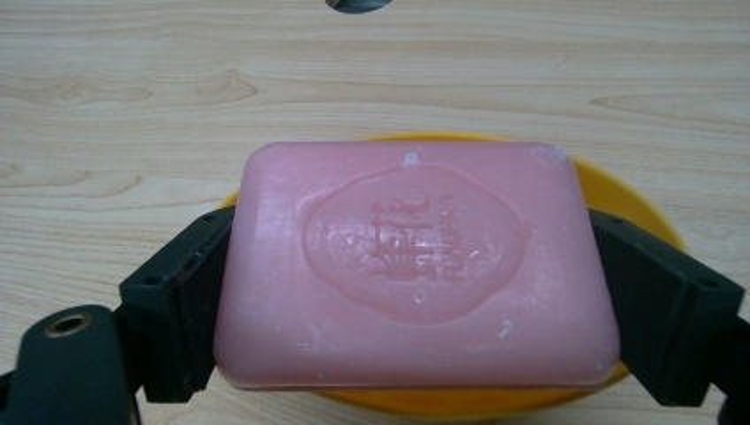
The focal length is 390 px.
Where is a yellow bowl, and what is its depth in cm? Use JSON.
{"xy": [428, 404], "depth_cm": 8.6}
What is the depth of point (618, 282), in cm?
7.6
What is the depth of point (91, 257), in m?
0.181
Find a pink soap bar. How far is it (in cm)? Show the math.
Position in the image: (414, 277)
Endpoints: (226, 266), (598, 263)
Apparent size = √((598 - 226)² + (266 - 263)²) = 372 px
Actual size ≈ 7.2 cm
Depth = focal length × actual size / apparent size = 390 × 7.2 / 372 = 7.5 cm
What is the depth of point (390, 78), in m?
0.205
